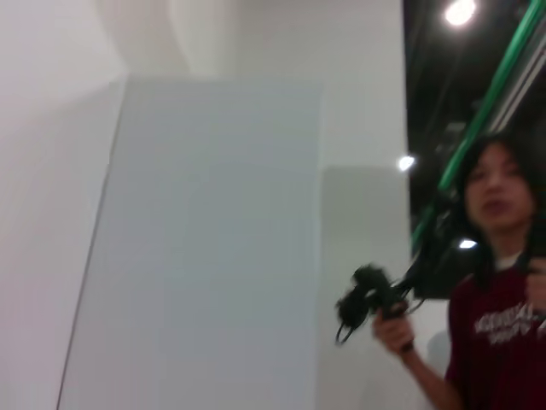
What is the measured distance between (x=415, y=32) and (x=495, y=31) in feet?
1.633

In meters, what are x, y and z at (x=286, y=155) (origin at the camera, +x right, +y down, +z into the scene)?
(0.035, -0.096, 0.965)

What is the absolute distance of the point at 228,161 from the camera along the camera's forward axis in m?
0.960

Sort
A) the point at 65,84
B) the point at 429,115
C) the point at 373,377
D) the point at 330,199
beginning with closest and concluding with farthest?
the point at 65,84 < the point at 373,377 < the point at 330,199 < the point at 429,115

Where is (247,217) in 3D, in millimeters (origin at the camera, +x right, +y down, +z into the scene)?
(-35, 18, 916)

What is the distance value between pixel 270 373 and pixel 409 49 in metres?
3.338

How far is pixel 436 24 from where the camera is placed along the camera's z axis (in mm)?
3421

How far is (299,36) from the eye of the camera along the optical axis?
2.194 m

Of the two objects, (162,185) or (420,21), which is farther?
(420,21)

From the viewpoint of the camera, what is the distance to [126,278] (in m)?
0.877

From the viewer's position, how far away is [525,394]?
101.9cm

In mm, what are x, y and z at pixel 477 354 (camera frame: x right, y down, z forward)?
(456, 319, 1139)

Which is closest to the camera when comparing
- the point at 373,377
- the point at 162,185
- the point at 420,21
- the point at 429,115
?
the point at 162,185

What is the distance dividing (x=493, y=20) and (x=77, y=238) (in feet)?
10.638

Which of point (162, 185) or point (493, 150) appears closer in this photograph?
point (162, 185)

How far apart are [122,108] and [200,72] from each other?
642 mm

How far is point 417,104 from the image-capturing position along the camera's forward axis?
4.260 m

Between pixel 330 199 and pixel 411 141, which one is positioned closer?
pixel 330 199

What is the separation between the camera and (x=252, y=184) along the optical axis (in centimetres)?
94.2

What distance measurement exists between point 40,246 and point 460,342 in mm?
923

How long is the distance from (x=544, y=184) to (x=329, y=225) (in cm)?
84.1

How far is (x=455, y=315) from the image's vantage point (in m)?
1.222

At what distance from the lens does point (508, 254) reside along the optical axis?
1157 mm
